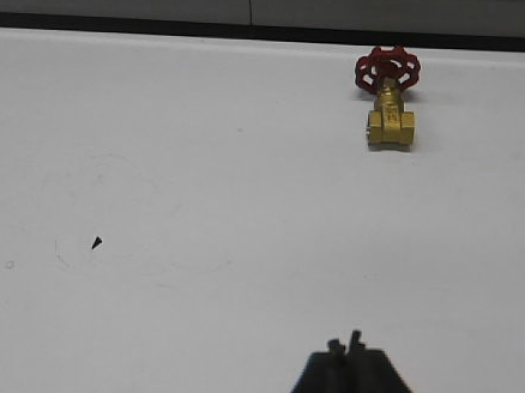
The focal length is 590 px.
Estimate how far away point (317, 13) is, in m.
0.516
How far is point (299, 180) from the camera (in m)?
0.424
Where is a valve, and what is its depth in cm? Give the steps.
Location: (386, 72)
Endpoints: (384, 142), (388, 50)
Size in pixels = sqrt((388 - 384)^2 + (142 - 50)^2) = 92 px
True size ≈ 7.1 cm
Depth = focal length * true size / size in pixels = 590 * 7.1 / 92 = 45.5 cm
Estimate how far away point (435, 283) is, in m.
0.378
